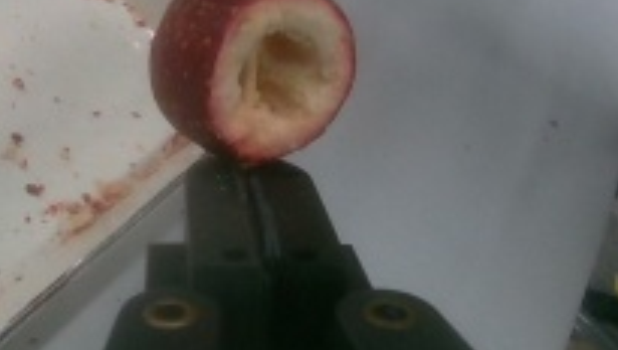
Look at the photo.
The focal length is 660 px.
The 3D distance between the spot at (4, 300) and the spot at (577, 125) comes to 24.4 cm.
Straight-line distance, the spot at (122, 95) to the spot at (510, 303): 13.5 cm.
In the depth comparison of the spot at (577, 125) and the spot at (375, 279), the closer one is the spot at (375, 279).
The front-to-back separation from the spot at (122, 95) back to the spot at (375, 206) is 3.8 cm.
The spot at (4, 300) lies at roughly 12.4 cm from the camera.
